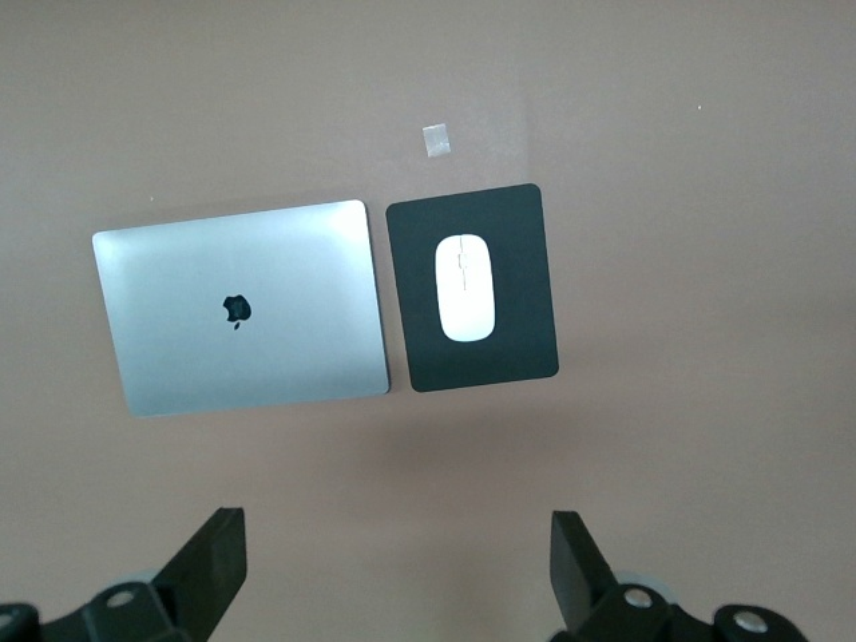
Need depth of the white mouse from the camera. 55.4 cm
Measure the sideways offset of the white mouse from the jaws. right 4.1 cm
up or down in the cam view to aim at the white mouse up
